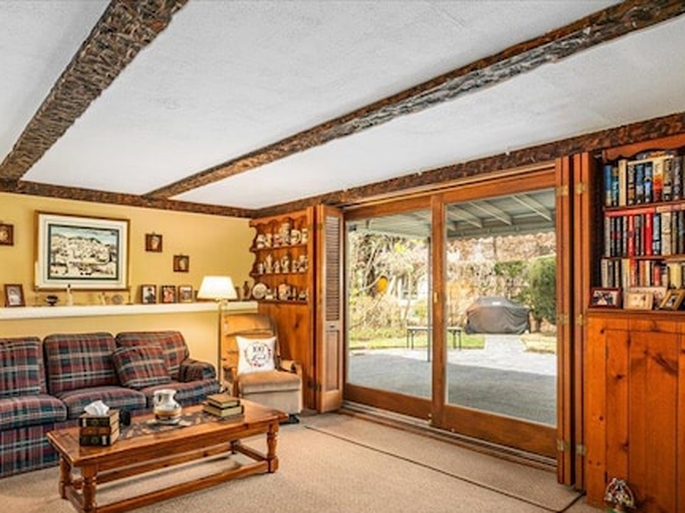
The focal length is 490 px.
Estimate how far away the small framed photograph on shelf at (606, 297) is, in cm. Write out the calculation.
Edges: (590, 297), (621, 298)
True size ≈ 20.0 cm
Size in pixels = √((621 - 590)² + (298 - 297)²) = 31 px
Depth = focal length × true size / size in pixels = 490 × 20.0 / 31 = 316.1 cm
